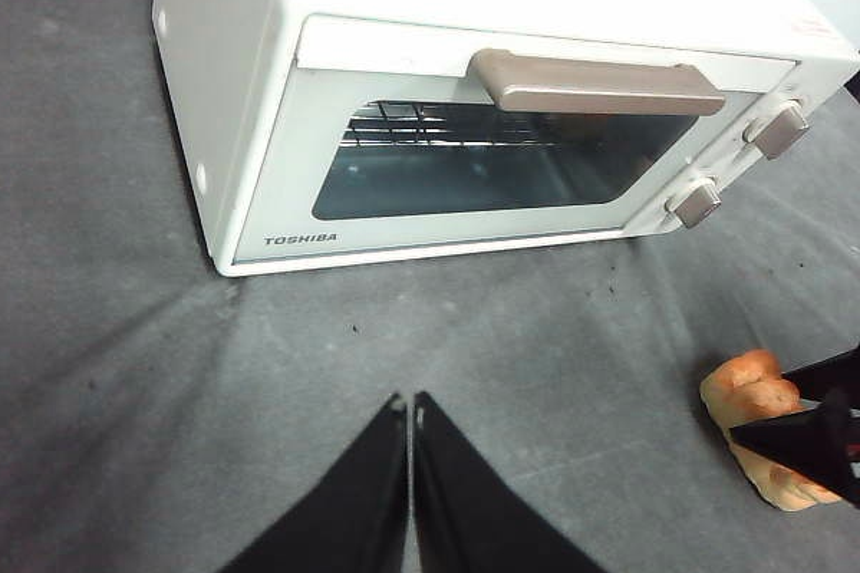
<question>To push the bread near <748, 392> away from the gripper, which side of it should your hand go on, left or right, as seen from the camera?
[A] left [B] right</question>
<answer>[A]</answer>
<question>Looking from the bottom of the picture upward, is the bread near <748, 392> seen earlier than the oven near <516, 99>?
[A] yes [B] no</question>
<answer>[A]</answer>
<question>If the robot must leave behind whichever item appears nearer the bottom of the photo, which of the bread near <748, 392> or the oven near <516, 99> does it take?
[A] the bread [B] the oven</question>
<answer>[B]</answer>
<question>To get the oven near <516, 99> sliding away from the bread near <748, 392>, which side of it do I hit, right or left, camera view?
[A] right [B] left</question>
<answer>[A]</answer>
